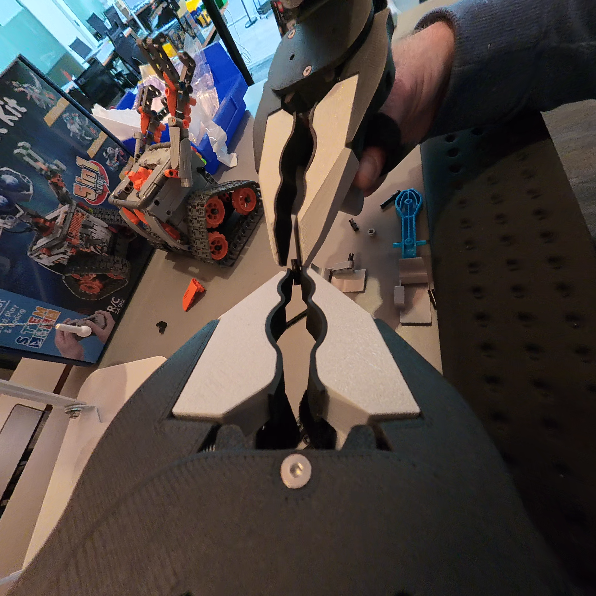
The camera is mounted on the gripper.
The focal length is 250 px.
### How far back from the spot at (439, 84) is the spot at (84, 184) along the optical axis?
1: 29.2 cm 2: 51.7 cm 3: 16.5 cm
3

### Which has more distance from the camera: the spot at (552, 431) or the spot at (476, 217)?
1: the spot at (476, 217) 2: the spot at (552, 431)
1

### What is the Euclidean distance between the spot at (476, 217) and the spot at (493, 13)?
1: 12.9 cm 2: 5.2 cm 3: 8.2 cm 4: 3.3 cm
1

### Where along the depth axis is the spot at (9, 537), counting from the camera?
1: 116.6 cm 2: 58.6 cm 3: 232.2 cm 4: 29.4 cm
4

